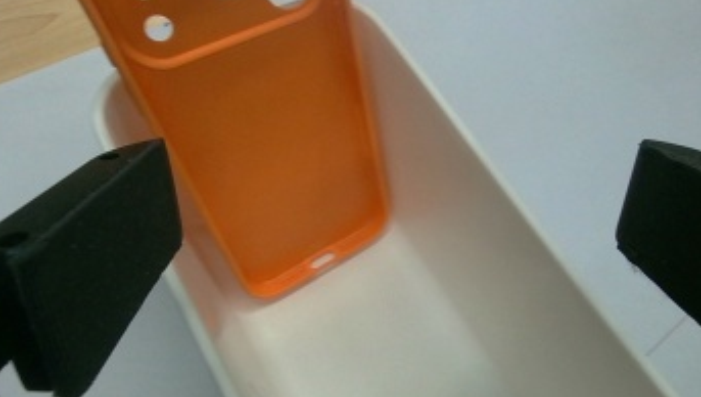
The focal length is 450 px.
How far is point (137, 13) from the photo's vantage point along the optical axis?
0.417 feet

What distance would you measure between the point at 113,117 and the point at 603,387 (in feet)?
0.552

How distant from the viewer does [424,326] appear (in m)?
0.201

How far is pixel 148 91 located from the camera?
0.450ft

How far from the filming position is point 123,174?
2.94 inches

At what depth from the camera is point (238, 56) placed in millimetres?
144

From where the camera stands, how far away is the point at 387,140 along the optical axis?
0.185 metres

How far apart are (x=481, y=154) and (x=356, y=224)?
0.291 feet

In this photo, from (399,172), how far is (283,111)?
5.7 centimetres

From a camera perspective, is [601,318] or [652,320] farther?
[652,320]

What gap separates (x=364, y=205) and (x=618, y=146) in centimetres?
16.1

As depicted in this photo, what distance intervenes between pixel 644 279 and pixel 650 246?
174 mm

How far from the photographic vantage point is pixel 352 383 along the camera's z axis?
190mm

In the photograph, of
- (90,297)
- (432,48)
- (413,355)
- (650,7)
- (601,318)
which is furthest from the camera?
(650,7)

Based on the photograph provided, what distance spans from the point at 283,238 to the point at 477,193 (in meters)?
0.088

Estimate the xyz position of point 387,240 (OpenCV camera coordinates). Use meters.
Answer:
(0.018, 0.020, 0.216)

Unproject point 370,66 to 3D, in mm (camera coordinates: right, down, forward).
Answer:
(8, -50, 167)

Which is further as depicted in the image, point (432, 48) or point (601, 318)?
point (432, 48)

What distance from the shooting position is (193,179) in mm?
159

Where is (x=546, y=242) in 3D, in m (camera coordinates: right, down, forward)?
(0.056, 0.012, 0.124)

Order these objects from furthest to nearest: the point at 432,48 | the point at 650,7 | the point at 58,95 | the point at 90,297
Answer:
the point at 650,7, the point at 432,48, the point at 58,95, the point at 90,297

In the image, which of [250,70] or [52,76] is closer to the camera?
[250,70]

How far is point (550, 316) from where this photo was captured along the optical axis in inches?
5.44
